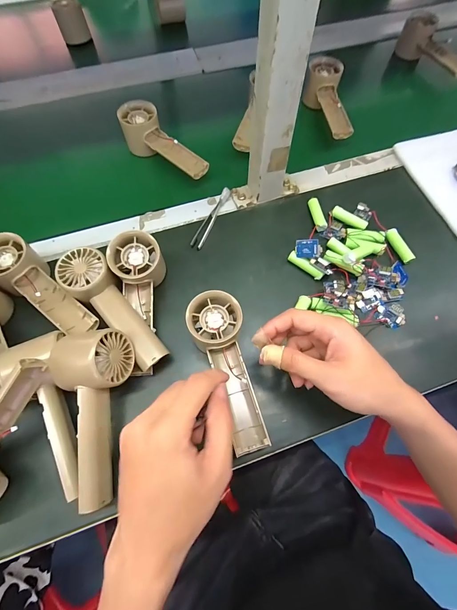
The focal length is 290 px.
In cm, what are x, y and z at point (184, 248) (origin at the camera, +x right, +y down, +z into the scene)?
(-5.9, -7.6, 39.2)

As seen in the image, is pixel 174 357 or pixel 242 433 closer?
pixel 242 433

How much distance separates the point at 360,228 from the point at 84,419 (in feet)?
1.288

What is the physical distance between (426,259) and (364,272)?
0.087 metres

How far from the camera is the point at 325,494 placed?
43.0 centimetres

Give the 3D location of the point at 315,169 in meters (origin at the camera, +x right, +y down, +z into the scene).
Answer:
(0.135, -0.208, 0.450)

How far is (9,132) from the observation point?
1329 millimetres

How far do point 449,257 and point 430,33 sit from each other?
1.598ft

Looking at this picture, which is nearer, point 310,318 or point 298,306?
point 310,318

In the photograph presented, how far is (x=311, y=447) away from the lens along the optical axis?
49.2cm

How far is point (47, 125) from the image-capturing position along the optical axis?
4.682 ft

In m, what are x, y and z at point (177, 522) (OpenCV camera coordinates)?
(-0.031, 0.132, 0.177)

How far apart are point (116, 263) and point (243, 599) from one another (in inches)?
16.92

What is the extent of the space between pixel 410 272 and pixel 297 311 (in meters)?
0.221

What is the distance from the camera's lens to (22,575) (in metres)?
0.487

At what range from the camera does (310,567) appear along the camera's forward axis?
1.192 feet

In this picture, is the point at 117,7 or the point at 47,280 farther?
the point at 117,7

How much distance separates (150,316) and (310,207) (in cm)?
26.6

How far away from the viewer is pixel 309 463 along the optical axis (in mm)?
469

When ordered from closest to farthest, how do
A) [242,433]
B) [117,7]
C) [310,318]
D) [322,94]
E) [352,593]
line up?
[310,318] → [242,433] → [352,593] → [322,94] → [117,7]

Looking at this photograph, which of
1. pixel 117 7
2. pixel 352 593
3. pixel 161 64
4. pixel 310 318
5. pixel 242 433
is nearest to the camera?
pixel 310 318

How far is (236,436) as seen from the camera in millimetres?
276

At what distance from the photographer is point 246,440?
279 mm
